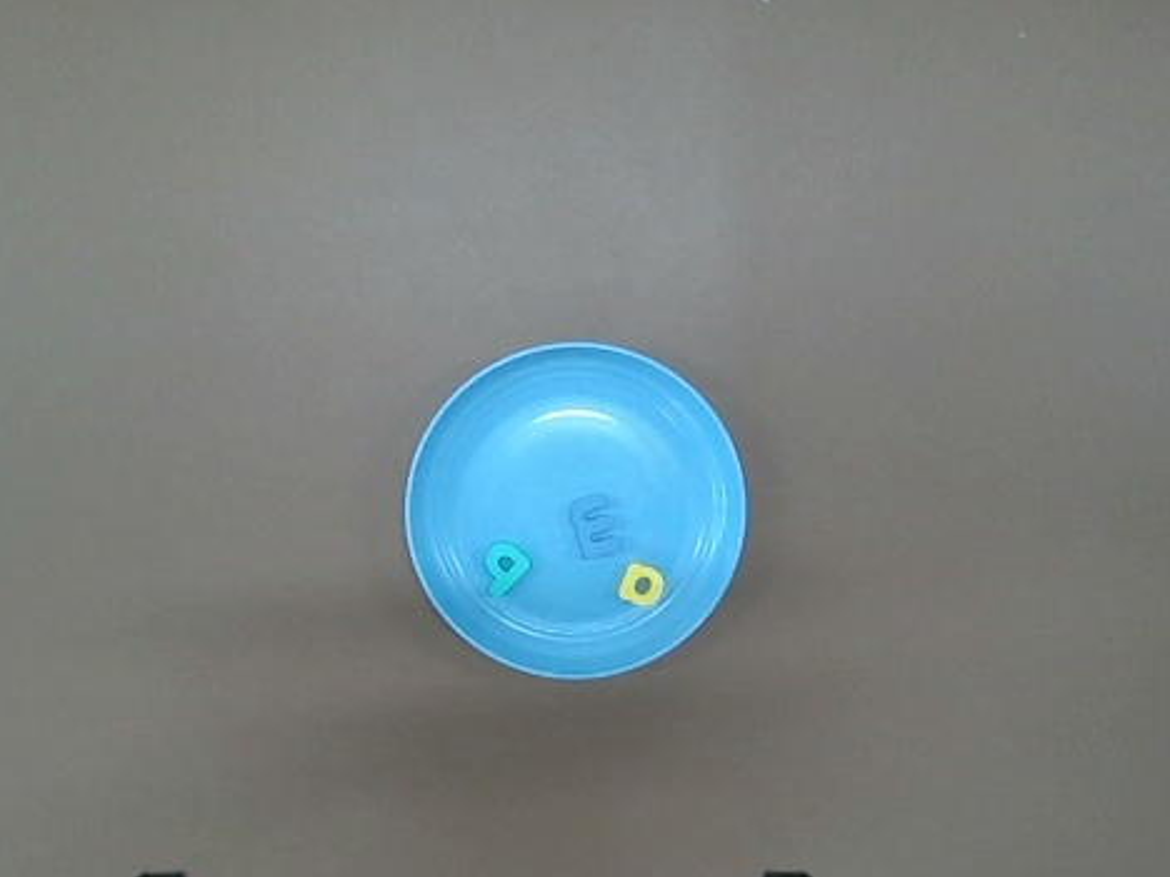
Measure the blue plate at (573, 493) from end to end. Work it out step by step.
Physical size: about 19.6 cm
Opposite edges: (406, 510), (743, 510)
Size in pixels = 743 - 406 = 337 px
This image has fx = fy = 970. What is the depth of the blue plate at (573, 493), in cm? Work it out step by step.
Depth = focal length * physical size / size in pixels = 970 * 19.6 / 337 = 56.4 cm
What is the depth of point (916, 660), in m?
0.601
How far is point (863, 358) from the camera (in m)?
0.574
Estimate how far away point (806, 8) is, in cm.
54.4
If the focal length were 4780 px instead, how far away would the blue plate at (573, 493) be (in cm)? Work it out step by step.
Depth = focal length * physical size / size in pixels = 4780 * 19.6 / 337 = 278.0 cm
